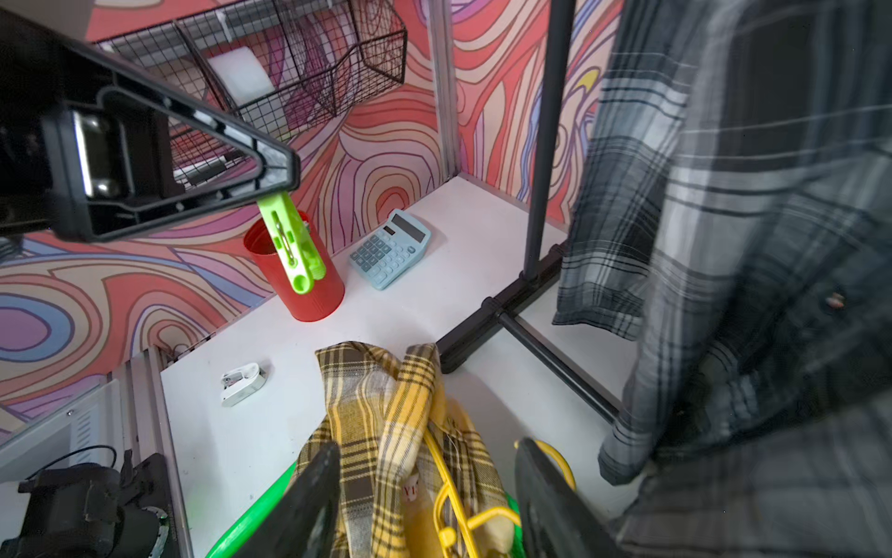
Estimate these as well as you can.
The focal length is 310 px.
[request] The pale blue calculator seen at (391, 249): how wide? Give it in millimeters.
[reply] approx. 150 millimeters
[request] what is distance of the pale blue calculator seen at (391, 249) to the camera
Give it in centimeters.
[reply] approx. 61.1 centimeters
